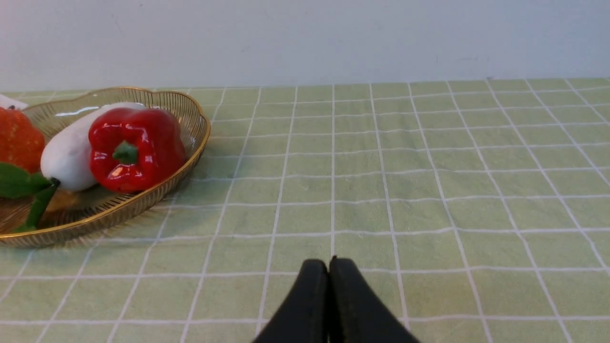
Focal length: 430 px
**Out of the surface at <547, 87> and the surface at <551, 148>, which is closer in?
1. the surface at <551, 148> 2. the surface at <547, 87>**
1. the surface at <551, 148>

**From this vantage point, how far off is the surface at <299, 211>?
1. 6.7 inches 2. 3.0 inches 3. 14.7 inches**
3. 14.7 inches

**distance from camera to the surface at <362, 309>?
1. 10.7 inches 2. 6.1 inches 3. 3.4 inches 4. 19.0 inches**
3. 3.4 inches

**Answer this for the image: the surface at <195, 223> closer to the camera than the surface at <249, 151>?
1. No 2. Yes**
2. Yes

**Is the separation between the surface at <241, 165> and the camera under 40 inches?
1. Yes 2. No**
1. Yes

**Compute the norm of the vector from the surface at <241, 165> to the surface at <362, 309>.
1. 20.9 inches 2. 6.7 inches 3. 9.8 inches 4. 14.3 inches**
4. 14.3 inches

